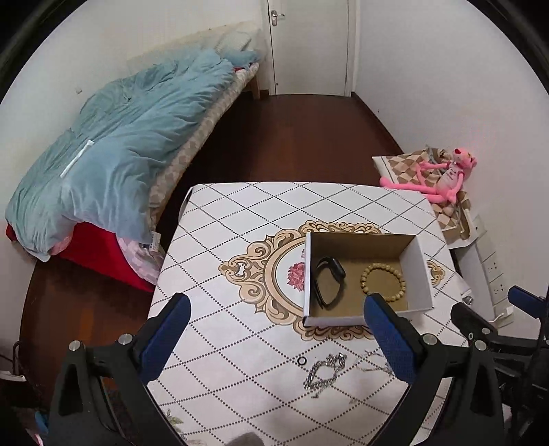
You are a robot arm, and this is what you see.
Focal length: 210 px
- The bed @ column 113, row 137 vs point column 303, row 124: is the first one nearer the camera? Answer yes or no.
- Yes
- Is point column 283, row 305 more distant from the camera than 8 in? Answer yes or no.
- Yes
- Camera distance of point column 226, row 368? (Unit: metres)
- 0.251 m
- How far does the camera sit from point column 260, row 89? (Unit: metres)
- 1.974 m
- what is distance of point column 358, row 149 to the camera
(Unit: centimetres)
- 129.3 cm
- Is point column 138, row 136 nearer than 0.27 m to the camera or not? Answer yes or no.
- No
